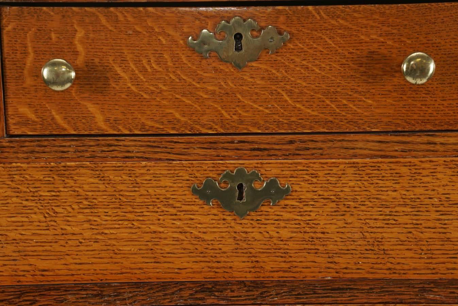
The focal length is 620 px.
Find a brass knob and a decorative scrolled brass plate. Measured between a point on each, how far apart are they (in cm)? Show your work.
Brass knob: at (57, 74), depth ≈ 54.9 cm
Decorative scrolled brass plate: at (238, 41), depth ≈ 58.2 cm
Offset in the image plane ≈ 16.4 cm
Depth offset = 58.2 - 54.9 = 3.3 cm
Straight-line distance = √(offset in the image plane² + depth offset²) = √(16.4² + 3.3²) = 16.7 cm
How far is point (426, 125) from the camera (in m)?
0.590
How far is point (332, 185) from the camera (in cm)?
59.9
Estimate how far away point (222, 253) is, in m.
0.607
